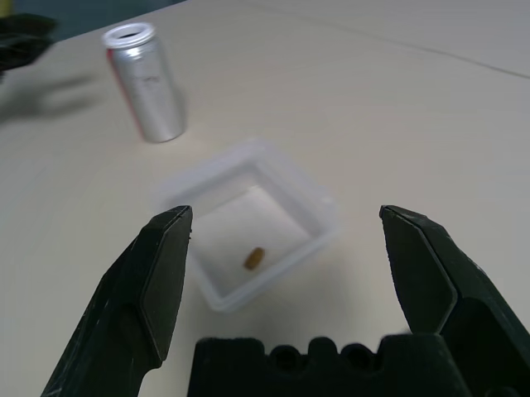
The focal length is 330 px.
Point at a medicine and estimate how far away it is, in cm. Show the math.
Position in the image: (254, 259)
Edges: (247, 268), (261, 248)
Span in the image = √((261 - 247)² + (268 - 248)²) = 24 px
Real span ≈ 1.9 cm
Distance from the camera = focal length × real span / span in the image = 330 × 1.9 / 24 = 26.1 cm
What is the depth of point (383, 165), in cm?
29.7
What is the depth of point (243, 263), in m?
0.25
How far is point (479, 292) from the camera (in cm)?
7.5
